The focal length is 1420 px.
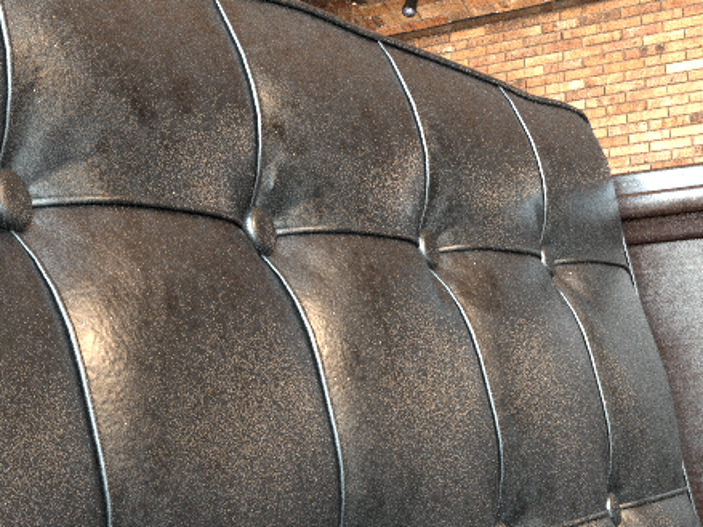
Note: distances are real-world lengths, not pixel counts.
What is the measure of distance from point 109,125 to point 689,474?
70 cm

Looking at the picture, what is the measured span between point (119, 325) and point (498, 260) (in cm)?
39

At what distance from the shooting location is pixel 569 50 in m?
10.1

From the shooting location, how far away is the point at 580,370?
3.04 ft

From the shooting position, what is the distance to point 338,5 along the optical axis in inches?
393

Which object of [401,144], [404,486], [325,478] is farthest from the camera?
[401,144]

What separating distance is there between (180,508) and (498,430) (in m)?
0.31

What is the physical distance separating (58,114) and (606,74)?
382 inches

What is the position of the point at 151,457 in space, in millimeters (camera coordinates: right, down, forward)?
(-75, 73, 527)

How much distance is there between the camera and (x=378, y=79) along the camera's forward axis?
81cm

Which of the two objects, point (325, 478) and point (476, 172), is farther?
point (476, 172)

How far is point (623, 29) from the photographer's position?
996 centimetres

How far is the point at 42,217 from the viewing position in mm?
543

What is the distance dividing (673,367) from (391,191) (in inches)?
17.6

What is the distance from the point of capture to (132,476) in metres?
0.52

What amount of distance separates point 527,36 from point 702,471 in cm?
939

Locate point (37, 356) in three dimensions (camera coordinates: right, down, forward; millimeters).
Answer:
(-108, 32, 484)

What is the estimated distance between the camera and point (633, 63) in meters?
9.90

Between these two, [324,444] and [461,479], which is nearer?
[324,444]

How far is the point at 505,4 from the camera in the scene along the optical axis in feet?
32.6

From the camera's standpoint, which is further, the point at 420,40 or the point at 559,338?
the point at 420,40

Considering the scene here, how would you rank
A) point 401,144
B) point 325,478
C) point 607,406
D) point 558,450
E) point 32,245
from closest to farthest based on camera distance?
point 32,245, point 325,478, point 401,144, point 558,450, point 607,406

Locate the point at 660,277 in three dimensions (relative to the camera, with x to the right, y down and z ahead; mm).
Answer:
(245, 12, 1146)
